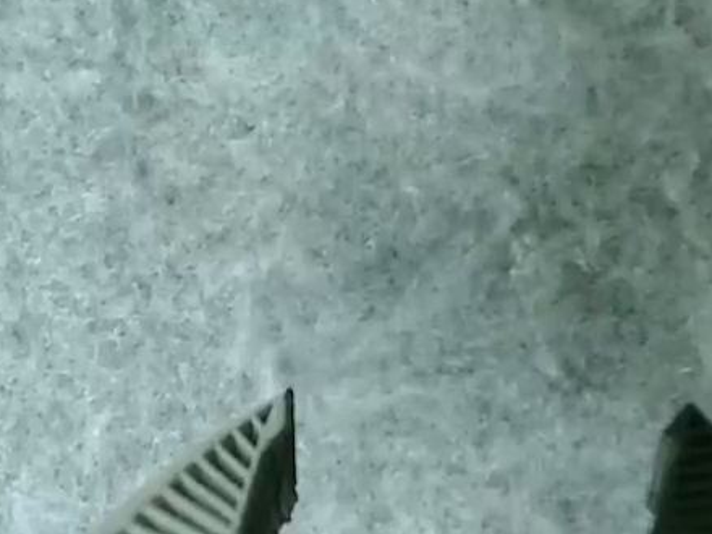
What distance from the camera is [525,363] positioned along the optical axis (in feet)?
0.480

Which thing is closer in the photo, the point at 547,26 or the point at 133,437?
the point at 547,26

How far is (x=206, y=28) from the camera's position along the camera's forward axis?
0.504 ft

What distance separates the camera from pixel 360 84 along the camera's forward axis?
0.149 metres

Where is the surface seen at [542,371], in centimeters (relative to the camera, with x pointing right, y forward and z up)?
(3.8, 14.6, -2.1)

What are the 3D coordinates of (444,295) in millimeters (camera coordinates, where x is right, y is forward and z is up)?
(18, 148, -6)

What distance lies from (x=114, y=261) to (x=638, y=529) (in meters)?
0.123

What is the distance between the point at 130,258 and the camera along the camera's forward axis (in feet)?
0.525

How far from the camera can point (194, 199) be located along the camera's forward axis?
0.513 ft

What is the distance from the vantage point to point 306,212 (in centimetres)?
15.2

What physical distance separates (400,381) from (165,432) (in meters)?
0.054

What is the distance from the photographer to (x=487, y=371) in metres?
0.148

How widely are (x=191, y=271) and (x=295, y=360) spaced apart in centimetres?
2.9

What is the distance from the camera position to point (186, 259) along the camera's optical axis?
0.516ft

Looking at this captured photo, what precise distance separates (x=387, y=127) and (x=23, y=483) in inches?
4.53

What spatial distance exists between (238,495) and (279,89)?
86 millimetres

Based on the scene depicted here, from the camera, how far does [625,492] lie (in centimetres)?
14.5

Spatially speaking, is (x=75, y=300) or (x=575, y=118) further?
(x=75, y=300)

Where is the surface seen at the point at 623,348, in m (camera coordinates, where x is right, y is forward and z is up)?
(0.053, 0.143, -0.016)

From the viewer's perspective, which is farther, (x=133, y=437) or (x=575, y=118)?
(x=133, y=437)
